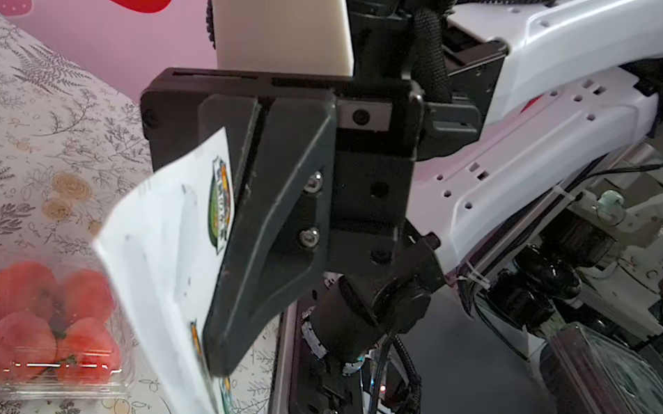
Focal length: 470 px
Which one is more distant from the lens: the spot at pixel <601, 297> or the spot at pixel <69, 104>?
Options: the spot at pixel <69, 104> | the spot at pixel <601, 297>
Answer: the spot at pixel <601, 297>
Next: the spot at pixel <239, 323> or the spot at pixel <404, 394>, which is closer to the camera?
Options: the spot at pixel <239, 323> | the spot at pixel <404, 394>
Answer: the spot at pixel <239, 323>
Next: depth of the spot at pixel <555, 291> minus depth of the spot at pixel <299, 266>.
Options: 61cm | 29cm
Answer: 61cm
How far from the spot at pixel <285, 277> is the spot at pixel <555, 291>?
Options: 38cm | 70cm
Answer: 70cm
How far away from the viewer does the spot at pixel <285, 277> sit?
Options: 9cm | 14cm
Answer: 14cm
